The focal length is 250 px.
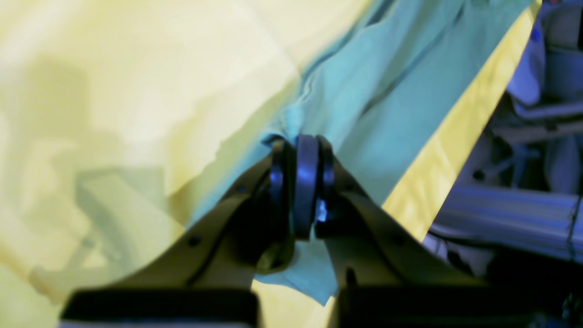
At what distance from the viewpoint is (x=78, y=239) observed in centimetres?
16.1

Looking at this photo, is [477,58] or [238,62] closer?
[238,62]

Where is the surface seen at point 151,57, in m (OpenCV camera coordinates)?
(-0.098, -0.074, 0.167)

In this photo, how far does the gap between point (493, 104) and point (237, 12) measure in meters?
0.396

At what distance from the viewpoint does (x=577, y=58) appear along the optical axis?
0.915 metres

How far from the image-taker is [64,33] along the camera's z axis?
145mm

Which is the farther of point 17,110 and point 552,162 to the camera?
point 552,162

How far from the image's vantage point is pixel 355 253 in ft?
0.251

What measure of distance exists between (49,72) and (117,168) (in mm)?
67

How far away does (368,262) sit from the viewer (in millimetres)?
68

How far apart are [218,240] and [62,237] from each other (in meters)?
0.161

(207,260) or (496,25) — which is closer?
(207,260)

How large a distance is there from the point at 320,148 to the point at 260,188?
1.18 inches

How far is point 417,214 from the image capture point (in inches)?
11.82

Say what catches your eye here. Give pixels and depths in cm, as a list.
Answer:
- T-shirt (387, 91): 26.2 cm

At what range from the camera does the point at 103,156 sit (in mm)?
162

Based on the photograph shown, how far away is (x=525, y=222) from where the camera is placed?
1.020 feet

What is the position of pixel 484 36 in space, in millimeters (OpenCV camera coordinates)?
(256, -177, 332)
